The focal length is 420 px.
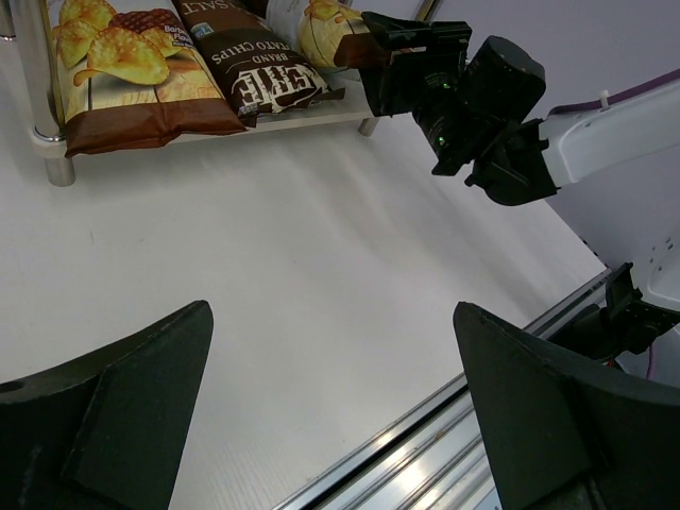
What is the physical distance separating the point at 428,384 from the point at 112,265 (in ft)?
1.20

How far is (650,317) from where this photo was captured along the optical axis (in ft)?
1.62

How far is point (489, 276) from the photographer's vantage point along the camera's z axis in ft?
2.04

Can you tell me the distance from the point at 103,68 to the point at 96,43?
2.8 cm

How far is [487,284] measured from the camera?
612mm

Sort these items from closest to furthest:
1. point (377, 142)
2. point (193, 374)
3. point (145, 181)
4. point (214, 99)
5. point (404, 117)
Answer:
1. point (193, 374)
2. point (214, 99)
3. point (145, 181)
4. point (377, 142)
5. point (404, 117)

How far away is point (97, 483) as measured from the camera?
7.7 centimetres

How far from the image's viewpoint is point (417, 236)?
0.61 m

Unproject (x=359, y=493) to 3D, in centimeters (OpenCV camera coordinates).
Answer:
(1.7, 21.7, 38.1)

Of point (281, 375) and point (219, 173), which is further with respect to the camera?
point (219, 173)

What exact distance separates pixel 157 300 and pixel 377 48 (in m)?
0.38

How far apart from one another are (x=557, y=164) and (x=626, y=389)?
0.38 metres

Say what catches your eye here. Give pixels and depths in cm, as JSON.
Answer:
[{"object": "silver shelf leg", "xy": [37, 96], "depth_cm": 36.2}, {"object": "white table", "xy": [320, 235], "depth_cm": 54.3}]

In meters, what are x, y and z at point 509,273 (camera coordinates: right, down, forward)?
(0.262, 0.023, 0.646)

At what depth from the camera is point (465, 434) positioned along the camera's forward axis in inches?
18.01

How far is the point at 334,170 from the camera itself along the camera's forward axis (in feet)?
2.05

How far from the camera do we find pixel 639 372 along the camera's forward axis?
0.63 metres

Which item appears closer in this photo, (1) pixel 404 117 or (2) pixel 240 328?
(2) pixel 240 328
